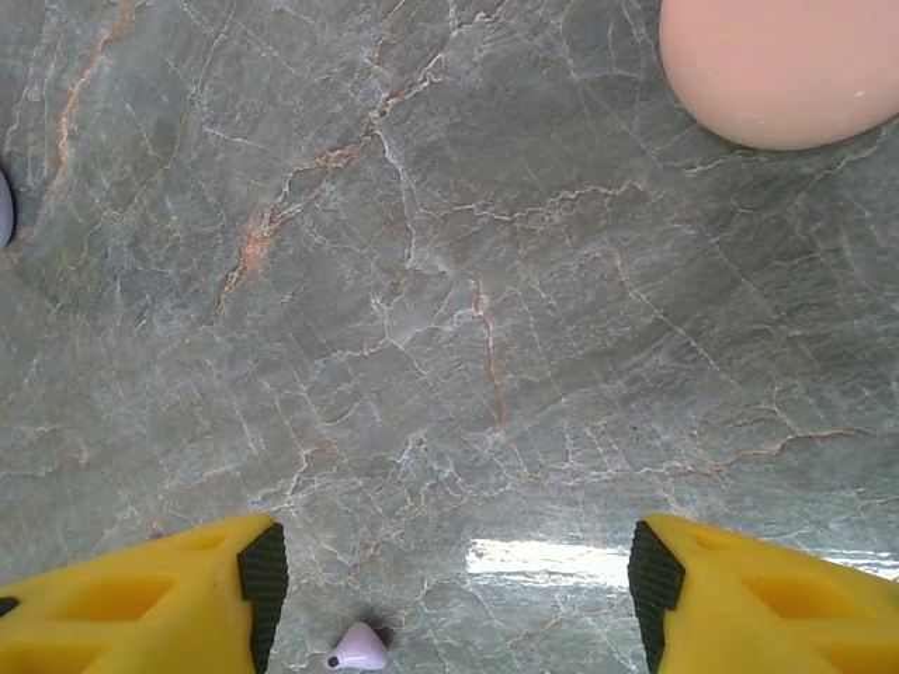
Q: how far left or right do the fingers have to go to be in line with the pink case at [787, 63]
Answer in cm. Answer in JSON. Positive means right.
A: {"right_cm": 5.7}
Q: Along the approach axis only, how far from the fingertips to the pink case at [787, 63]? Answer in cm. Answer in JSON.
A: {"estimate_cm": 3.5}
